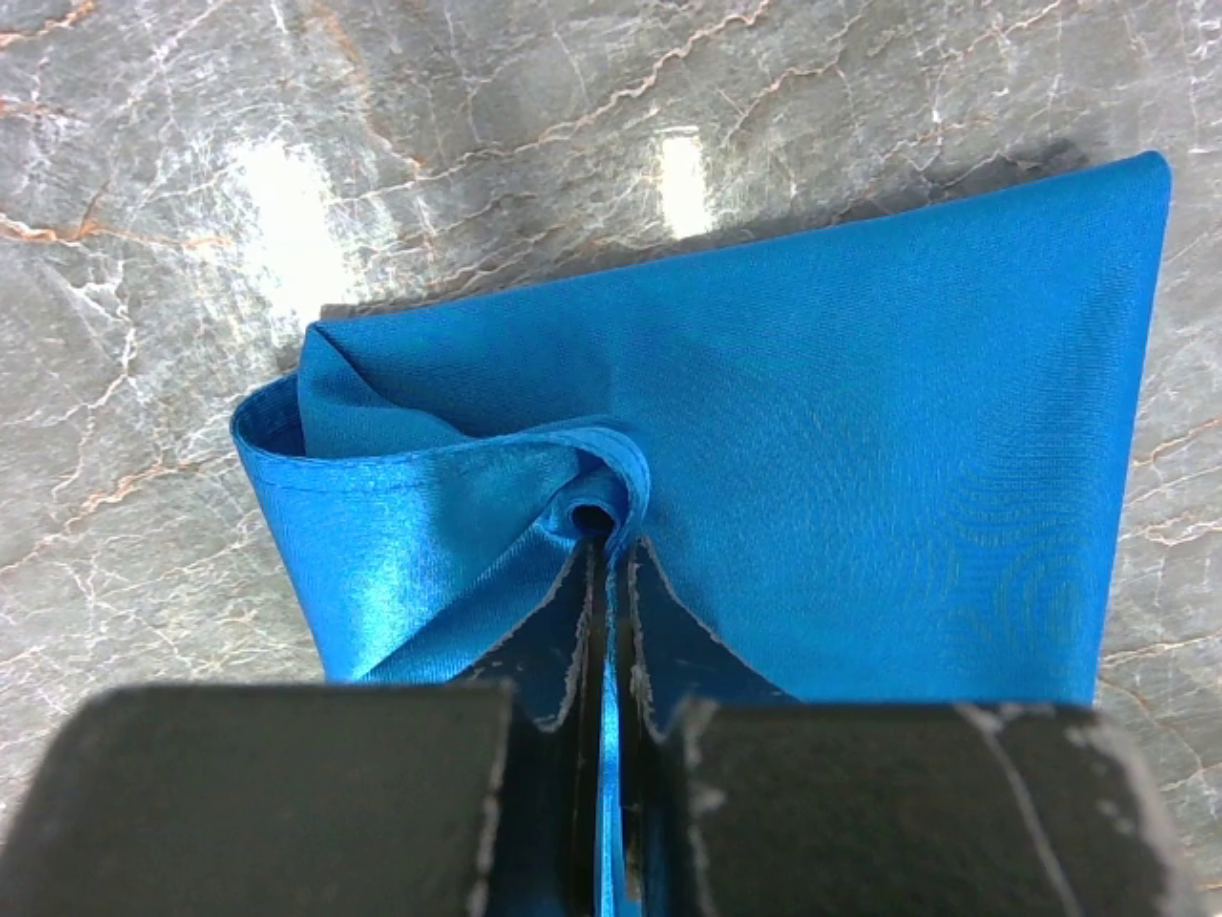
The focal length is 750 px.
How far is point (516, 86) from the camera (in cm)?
11.9
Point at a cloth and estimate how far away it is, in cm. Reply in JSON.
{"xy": [860, 428], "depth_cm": 16.1}
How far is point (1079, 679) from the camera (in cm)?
20.0
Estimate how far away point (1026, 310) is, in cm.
15.2
